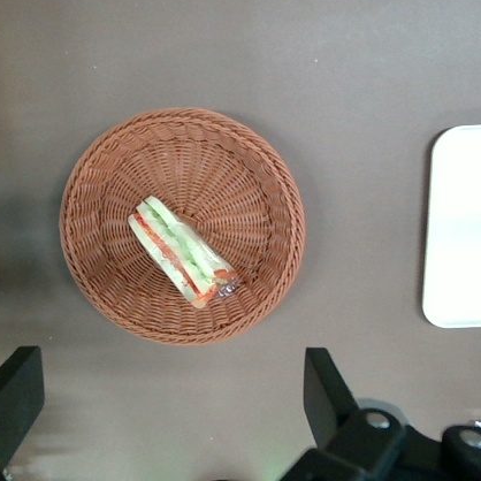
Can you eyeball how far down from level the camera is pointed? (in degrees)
72

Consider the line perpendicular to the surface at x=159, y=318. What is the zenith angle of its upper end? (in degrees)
55

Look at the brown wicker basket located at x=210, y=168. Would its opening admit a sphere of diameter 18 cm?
Yes.

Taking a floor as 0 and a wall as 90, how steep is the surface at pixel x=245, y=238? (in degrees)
4

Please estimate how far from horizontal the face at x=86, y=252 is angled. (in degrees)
62

